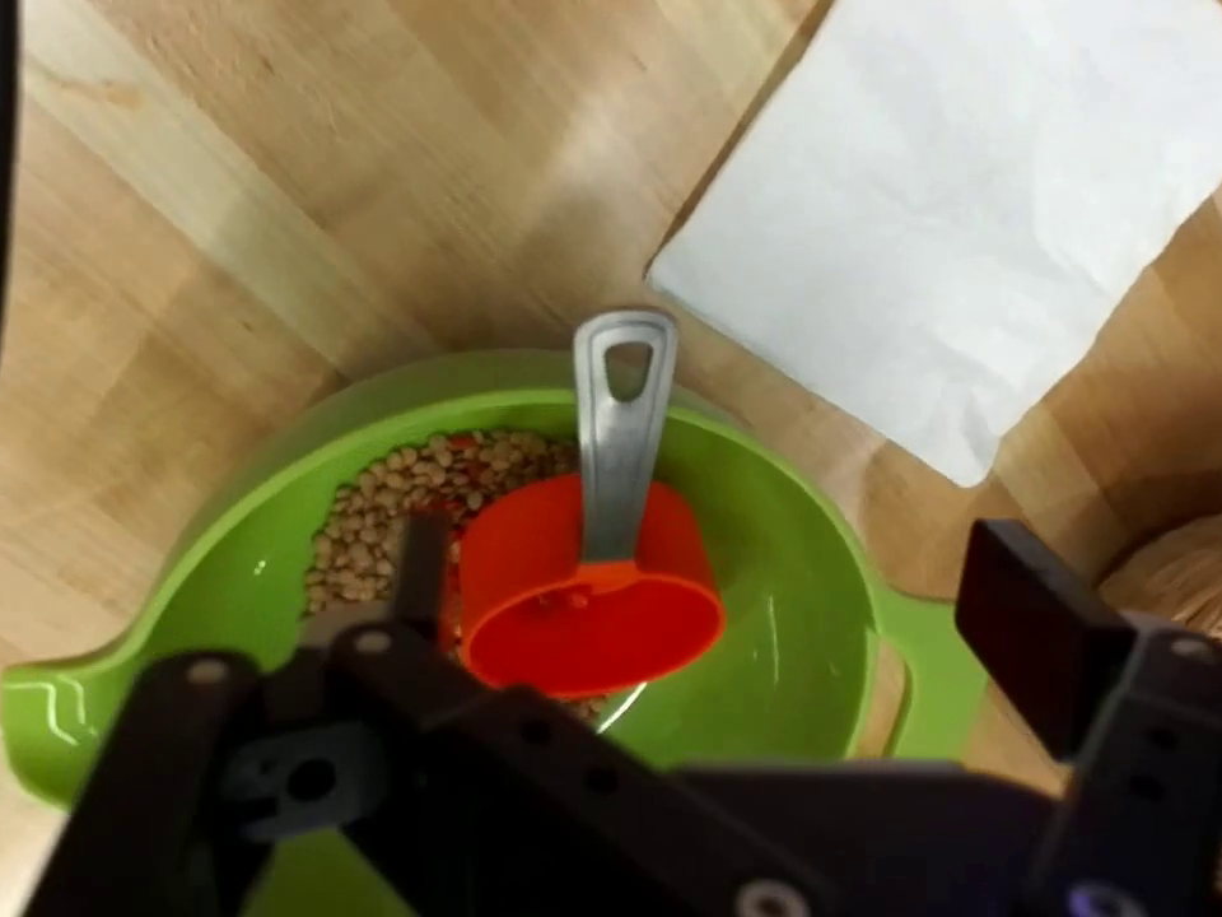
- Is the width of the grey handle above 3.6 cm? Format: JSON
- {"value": false}
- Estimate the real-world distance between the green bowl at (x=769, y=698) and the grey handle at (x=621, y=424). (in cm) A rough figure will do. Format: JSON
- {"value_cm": 13}
